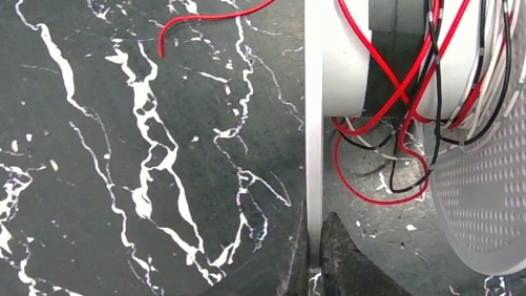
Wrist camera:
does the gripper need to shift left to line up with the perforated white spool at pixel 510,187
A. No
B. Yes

A

